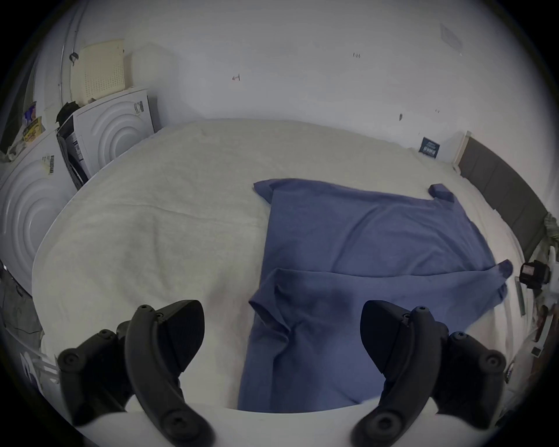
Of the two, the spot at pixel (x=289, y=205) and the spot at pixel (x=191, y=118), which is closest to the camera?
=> The spot at pixel (x=289, y=205).
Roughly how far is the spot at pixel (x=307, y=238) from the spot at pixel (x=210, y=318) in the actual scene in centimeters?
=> 15.2 centimetres.
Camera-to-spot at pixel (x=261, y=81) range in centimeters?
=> 69.3 centimetres.
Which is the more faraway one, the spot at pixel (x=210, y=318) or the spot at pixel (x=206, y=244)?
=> The spot at pixel (x=206, y=244).
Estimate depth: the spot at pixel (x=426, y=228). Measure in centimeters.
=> 23.9 centimetres.
